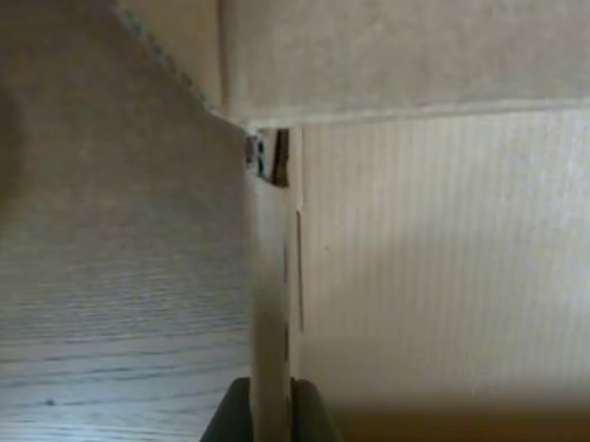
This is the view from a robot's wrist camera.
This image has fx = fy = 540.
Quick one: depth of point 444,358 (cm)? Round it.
20 centimetres
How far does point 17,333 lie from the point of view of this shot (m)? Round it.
0.24 metres
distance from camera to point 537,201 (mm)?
185 millimetres
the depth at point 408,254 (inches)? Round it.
8 inches
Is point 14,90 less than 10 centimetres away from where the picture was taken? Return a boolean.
false
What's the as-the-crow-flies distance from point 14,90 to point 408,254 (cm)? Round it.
18 centimetres
